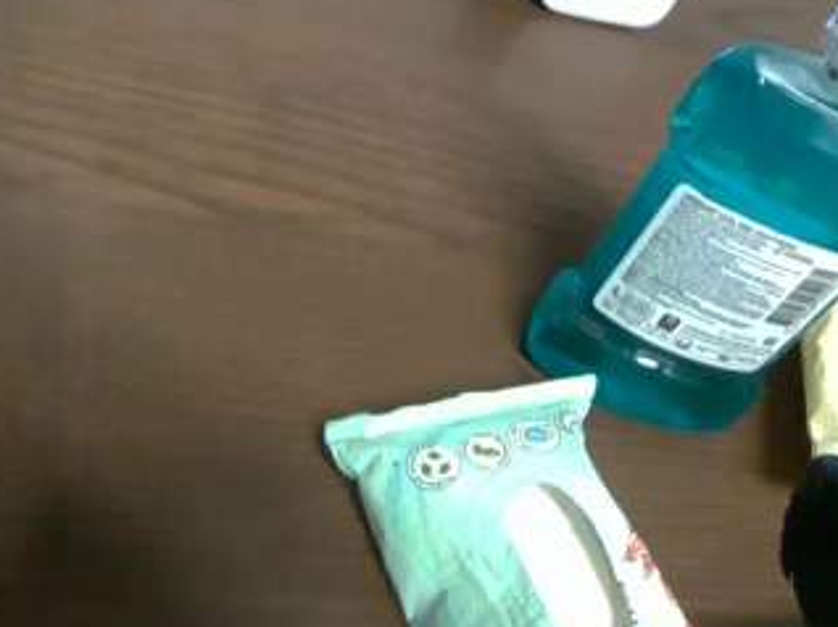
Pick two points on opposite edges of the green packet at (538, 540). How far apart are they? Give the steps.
Actual span ≈ 6.1 cm
Edge pixels: (398, 600), (616, 508)
Span in the image = √((616 − 398)² + (600 − 508)²) = 237 px
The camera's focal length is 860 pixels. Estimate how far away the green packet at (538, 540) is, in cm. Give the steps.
Depth = focal length × actual span / span in the image = 860 × 6.1 / 237 = 22.1 cm
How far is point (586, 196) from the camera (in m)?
0.381
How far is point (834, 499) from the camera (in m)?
0.088
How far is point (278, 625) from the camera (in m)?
0.217
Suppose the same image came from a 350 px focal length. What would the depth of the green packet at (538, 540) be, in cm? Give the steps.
Depth = focal length × actual span / span in the image = 350 × 6.1 / 237 = 9.0 cm
